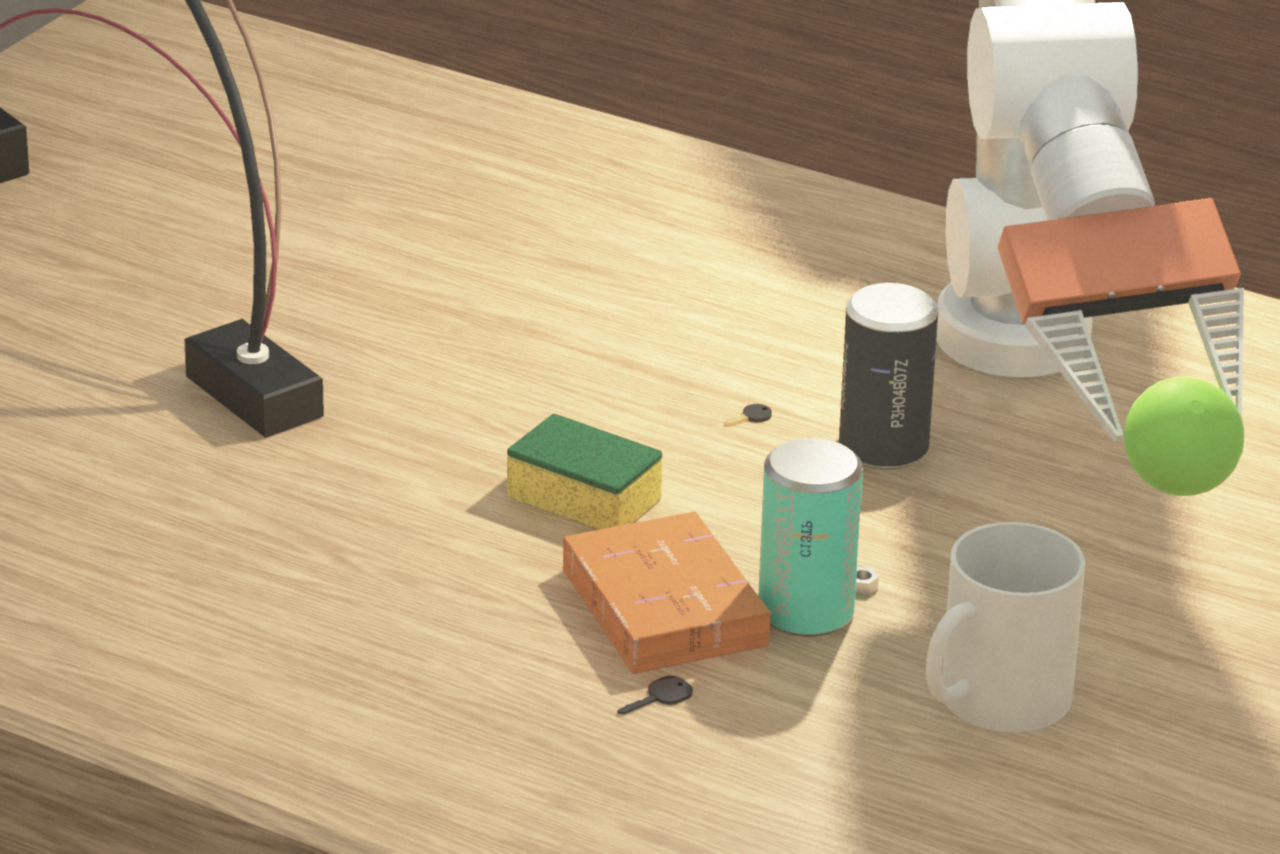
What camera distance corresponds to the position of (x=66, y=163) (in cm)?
325.0

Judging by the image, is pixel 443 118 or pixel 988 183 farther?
pixel 443 118

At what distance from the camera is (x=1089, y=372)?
2557mm

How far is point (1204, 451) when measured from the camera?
250.2cm

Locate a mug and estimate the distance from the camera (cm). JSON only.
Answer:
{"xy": [1009, 627], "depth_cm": 255.5}

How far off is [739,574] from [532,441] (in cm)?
20.7

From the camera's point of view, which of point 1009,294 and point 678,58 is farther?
point 678,58

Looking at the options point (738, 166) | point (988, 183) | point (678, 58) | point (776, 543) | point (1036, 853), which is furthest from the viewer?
point (678, 58)

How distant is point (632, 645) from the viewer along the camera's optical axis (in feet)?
8.64

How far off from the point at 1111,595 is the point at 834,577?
0.686ft

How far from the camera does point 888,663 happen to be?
266.2 cm

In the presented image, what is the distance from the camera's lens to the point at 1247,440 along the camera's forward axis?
2916 mm

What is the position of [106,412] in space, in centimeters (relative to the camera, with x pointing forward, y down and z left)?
(291.7, -1.1, 39.2)

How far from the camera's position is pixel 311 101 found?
11.007 ft

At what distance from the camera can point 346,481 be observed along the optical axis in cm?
284.3

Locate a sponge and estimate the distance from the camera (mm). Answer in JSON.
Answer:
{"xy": [584, 473], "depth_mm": 2781}

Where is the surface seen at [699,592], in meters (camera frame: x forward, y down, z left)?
(2.678, 0.112, -0.040)

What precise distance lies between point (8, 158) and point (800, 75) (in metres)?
1.75

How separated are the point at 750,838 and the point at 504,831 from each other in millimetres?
155
